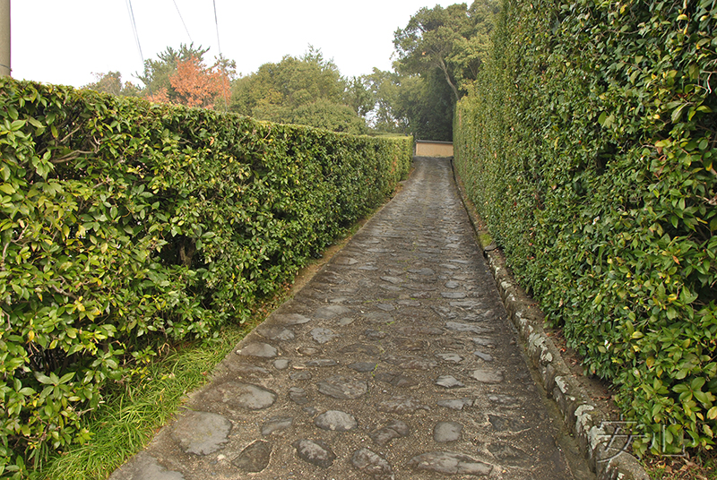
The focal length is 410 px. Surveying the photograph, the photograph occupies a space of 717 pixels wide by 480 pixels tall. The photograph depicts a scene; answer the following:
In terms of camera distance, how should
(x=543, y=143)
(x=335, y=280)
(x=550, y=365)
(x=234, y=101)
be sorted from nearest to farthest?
(x=550, y=365) → (x=543, y=143) → (x=335, y=280) → (x=234, y=101)

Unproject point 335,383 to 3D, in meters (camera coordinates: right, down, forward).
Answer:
(-0.19, 1.21, 3.41)

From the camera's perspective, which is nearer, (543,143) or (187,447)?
(187,447)

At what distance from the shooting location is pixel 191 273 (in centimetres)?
339

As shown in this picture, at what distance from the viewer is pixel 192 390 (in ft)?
10.5

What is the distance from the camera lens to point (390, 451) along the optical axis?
104 inches

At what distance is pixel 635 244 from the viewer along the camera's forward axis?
2148 mm

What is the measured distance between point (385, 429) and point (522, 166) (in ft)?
11.7

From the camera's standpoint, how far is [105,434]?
2555mm

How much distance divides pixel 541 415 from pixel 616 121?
2.11 m

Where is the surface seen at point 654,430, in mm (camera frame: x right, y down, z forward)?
(1481, 952, 2027)

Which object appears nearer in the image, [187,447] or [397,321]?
[187,447]

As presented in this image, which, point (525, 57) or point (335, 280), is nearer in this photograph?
point (525, 57)

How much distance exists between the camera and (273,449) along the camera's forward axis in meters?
2.65

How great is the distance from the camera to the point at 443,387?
3410 millimetres

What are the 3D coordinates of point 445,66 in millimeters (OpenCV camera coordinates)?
(8450, -16770, 39219)

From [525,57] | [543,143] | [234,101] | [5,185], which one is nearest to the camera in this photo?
[5,185]

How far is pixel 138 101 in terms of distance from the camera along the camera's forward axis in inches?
116

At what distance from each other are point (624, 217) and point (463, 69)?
118 ft

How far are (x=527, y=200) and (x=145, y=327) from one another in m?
4.04

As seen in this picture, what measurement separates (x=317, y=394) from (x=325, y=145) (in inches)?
177

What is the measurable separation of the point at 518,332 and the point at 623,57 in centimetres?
282

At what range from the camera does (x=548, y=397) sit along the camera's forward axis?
10.6 feet
